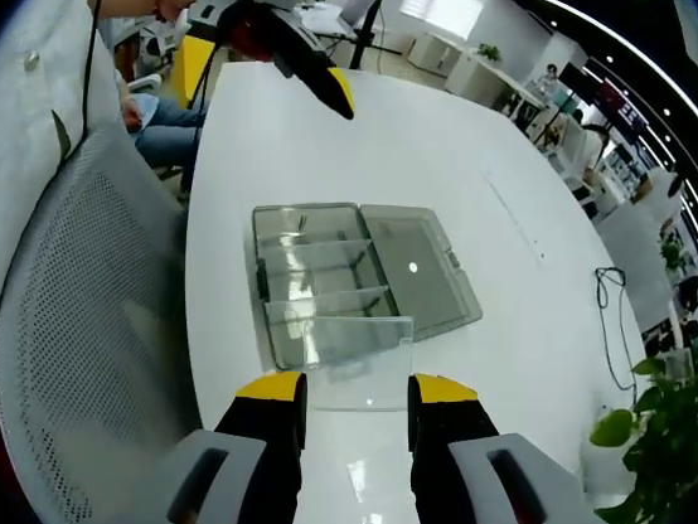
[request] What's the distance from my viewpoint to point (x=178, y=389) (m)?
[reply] 0.198 meters.
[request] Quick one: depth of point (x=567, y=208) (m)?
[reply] 0.644 meters.
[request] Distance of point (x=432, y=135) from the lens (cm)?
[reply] 55.0 centimeters.
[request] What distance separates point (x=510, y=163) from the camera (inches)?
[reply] 25.0 inches.
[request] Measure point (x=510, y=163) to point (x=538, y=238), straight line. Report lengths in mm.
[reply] 297 millimeters.
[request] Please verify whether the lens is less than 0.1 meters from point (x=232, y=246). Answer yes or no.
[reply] No.
